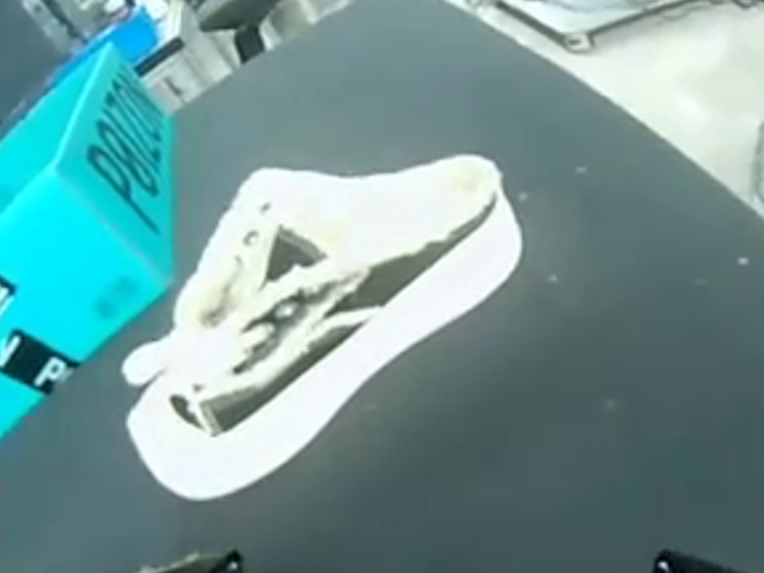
Give your best guess for how wide the shoe near x=326, y=273 is. (in mm) Digits only.

121

